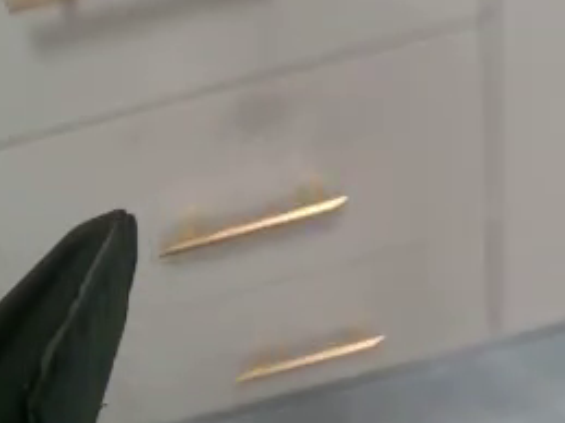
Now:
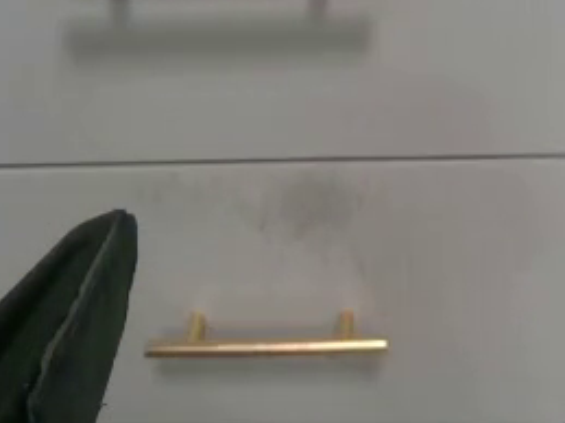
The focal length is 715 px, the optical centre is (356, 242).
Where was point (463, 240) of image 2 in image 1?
[377, 109]
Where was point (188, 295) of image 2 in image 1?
[179, 202]
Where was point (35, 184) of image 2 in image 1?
[40, 151]
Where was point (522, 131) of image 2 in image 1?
[400, 20]
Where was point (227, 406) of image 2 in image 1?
[230, 276]
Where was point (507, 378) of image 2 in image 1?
[436, 200]
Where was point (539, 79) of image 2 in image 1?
out of view
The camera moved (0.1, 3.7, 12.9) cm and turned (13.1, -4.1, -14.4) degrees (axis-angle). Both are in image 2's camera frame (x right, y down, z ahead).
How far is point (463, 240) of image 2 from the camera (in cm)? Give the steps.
Same point in image 1: (377, 109)
Lens distortion: small
Without the rotation = (377, 109) rotated by (-13.1, 4.1, 14.4) degrees = (439, 288)
Parallax in y = 288 - 240 = 48 px
Pixels from centre = 288 - 242 = 46 px
Depth = (focal length * move down - pixels from centre * move ahead) / parallax = (715 * 3.7 - 46 * 12.9) / 48 = (2645.5 - 593.4) / 48 = 2052.1 / 48 = 42.8 cm
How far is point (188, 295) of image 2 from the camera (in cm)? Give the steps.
Same point in image 1: (179, 202)
Lens distortion: small
Without the rotation = (179, 202) rotated by (-13.1, 4.1, 14.4) degrees = (226, 328)
Parallax in x = 226 - 188 = 38 px
Pixels from centre = 226 - 356 = -130 px
Depth = (focal length * move right - pixels from centre * move ahead) / parallax = (715 * 0.1 - (-130) * 12.9) / 38 = (71.5 - (-1677)) / 38 = 1748.5 / 38 = 46.0 cm
